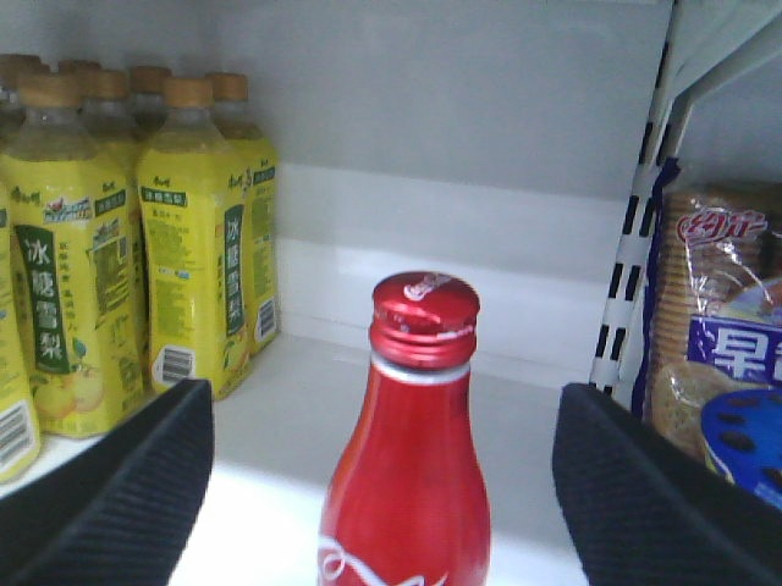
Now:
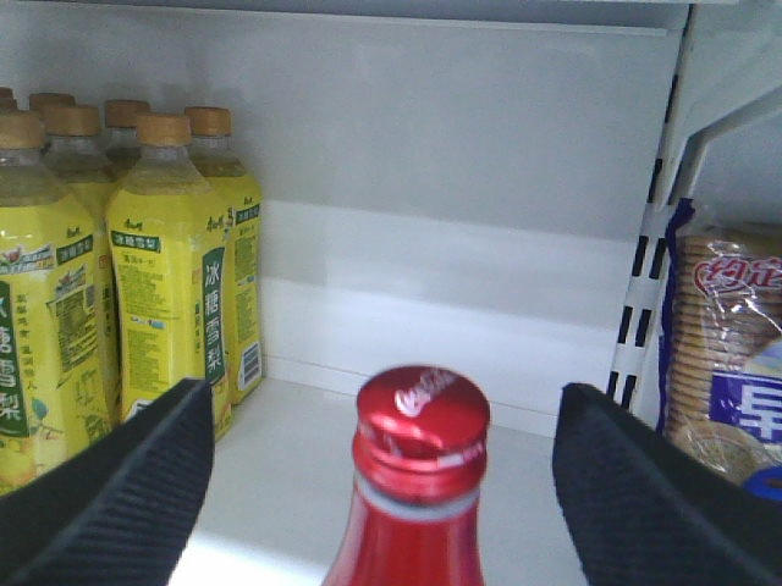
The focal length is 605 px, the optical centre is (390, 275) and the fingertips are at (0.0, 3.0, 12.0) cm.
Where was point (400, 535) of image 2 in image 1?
[407, 395]
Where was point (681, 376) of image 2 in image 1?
[663, 322]
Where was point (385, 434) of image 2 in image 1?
[396, 314]
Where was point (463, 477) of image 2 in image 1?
[457, 352]
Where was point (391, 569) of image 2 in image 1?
[400, 425]
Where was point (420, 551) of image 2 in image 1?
[423, 408]
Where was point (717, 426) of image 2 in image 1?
[694, 366]
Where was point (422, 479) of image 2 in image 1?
[424, 349]
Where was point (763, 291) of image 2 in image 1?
[739, 242]
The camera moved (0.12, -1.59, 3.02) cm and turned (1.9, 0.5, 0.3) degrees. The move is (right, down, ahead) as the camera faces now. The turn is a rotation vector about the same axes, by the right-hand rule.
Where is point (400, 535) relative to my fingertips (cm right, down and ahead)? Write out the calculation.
Match in image 1: (407, 395)
Lens distortion: small
With the camera's turn undone = (407, 395) rotated by (-1.9, -0.5, -0.3) degrees = (403, 416)
Shift in y = 416 − 535 = -119 px
Pixels from centre = 416 − 275 = 141 px
Depth = (focal length × move down − pixels from centre × move ahead) / shift = (605 × (-1.59) − 141 × 3.02) / (-119) = (-961.95 − 425.82) / (-119) = -1387.77 / (-119) = 11.7 cm
Right of the camera = (x − centre x) × depth / focal length = (400 − 390) × 11.7 / 605 = 0.2 cm
Down from the camera = (y − centre y) × depth / focal length = (535 − 275) × 11.7 / 605 = 5.0 cm
From the fingertips = (right, down, depth) − fingertips = (0.2, 5.0, 11.7) − (0.0, 3.0, 12.0) = (0.2, 2.0, -0.3) cm
Is that point where the fingertips would close? maybe
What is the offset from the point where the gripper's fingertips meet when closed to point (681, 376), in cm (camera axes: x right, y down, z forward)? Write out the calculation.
Match in image 1: (663, 322)
Lens distortion: small
With the camera's turn undone = (663, 322) rotated by (-1.9, -0.5, -0.3) degrees = (658, 341)
Shift in y = 341 − 376 = -35 px
Pixels from centre = 341 − 275 = 66 px
Depth = (focal length × move down − pixels from centre × move ahead) / shift = (605 × (-1.59) − 66 × 3.02) / (-35) = (-961.95 − 199.32) / (-35) = -1161.27 / (-35) = 33.2 cm
Right of the camera = (x − centre x) × depth / focal length = (681 − 390) × 33.2 / 605 = 16.0 cm
Down from the camera = (y − centre y) × depth / focal length = (376 − 275) × 33.2 / 605 = 5.5 cm
From the fingertips = (right, down, depth) − fingertips = (16.0, 5.5, 33.2) − (0.0, 3.0, 12.0) = (16.0, 2.5, 21.2) cm
Is that point where the fingertips would close? no
